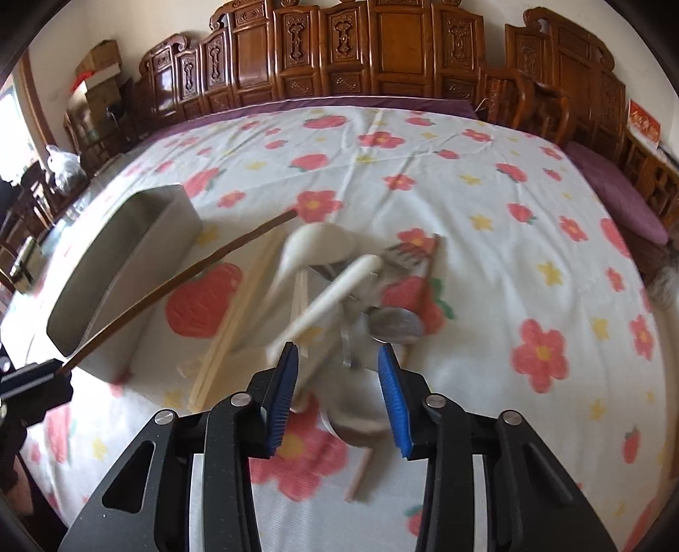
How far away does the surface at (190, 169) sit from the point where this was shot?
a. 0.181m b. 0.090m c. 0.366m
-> c. 0.366m
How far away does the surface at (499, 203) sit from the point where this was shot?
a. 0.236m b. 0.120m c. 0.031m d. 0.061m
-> a. 0.236m
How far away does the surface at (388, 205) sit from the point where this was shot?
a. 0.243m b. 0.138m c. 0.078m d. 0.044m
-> a. 0.243m
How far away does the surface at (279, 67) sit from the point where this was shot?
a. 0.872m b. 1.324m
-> a. 0.872m
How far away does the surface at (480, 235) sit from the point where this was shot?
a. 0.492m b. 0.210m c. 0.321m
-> b. 0.210m
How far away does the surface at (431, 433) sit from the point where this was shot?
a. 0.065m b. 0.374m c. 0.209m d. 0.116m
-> a. 0.065m
